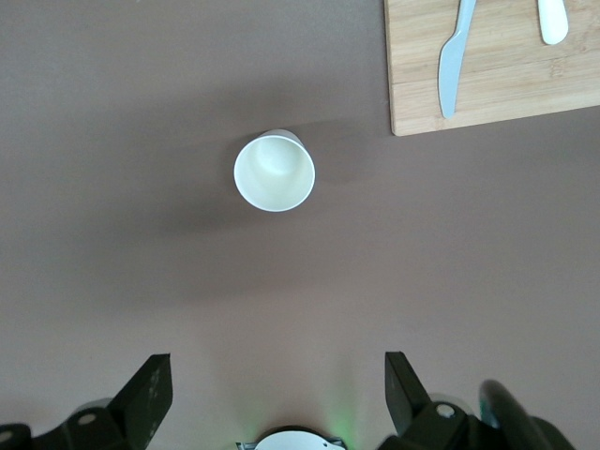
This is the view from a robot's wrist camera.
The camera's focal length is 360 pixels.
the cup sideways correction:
1.9 centimetres left
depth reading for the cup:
42.0 centimetres
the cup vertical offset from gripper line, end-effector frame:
9.5 centimetres up
